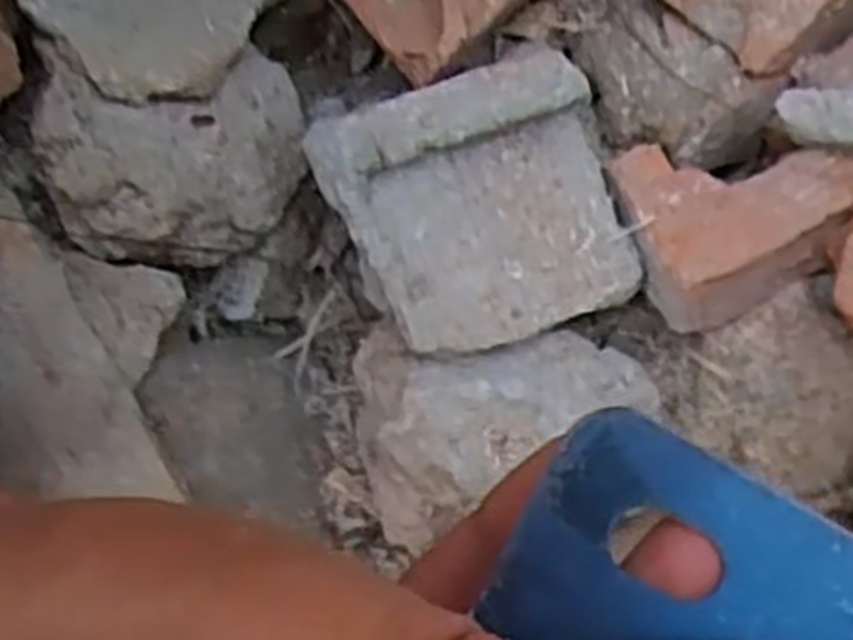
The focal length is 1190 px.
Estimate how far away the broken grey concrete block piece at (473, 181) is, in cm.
37.2
